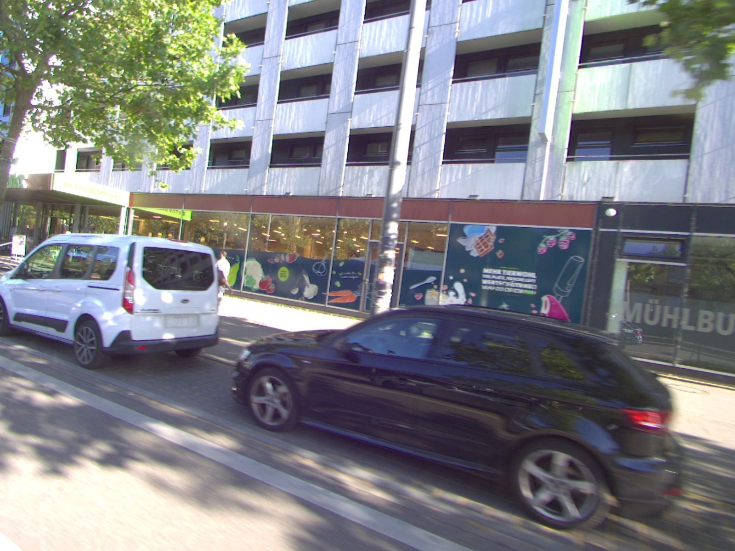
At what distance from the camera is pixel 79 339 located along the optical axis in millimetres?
5914

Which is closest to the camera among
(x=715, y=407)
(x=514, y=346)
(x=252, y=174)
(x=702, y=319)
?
(x=514, y=346)

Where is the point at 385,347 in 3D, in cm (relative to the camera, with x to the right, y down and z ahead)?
(18, 72, 469)

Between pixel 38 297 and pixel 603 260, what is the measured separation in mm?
12122

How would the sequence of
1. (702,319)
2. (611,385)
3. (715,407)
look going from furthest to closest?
1. (702,319)
2. (715,407)
3. (611,385)

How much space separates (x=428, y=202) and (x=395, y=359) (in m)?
10.8

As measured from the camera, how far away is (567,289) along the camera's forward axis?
39.9ft

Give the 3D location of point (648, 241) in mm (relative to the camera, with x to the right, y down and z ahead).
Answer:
(6890, -795, 11595)

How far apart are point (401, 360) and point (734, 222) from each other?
10575mm

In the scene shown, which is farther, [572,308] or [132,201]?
[132,201]

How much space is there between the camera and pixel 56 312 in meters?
6.23

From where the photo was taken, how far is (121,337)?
5.63 metres

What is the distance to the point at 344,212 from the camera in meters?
15.5

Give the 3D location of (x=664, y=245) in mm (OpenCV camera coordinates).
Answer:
(8059, -785, 12880)

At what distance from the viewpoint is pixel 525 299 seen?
12618mm

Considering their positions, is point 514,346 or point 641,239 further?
point 641,239

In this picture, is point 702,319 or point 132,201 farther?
point 132,201

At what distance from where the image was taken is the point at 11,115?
36.2 feet

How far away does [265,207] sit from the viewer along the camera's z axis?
17202mm

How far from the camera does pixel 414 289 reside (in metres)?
14.1

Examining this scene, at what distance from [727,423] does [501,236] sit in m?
6.86

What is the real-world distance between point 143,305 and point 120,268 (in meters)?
0.55

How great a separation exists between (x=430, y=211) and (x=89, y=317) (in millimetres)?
10164
